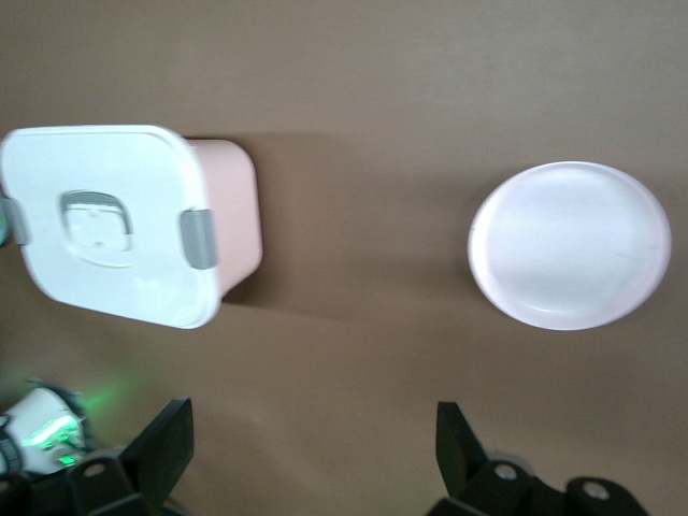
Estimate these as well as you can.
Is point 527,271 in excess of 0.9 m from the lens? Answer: No
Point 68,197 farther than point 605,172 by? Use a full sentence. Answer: The additional distance from the camera to point 68,197, beyond point 605,172, is 0.109 m.
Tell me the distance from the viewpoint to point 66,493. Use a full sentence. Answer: Along the camera's viewing axis, point 66,493 is 0.100 m out.
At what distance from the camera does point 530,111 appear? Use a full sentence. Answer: Seen from the camera, point 530,111 lies at a depth of 0.423 m.
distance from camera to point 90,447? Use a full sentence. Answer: The distance between the camera and point 90,447 comes out to 1.001 m.
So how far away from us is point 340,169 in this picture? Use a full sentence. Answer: In camera coordinates, point 340,169 has a depth of 0.524 m.
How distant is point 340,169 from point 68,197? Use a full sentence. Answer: The estimated distance from point 340,169 to point 68,197 is 0.340 m.
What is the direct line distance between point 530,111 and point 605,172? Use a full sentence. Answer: From point 530,111 to point 605,172 it is 0.095 m.
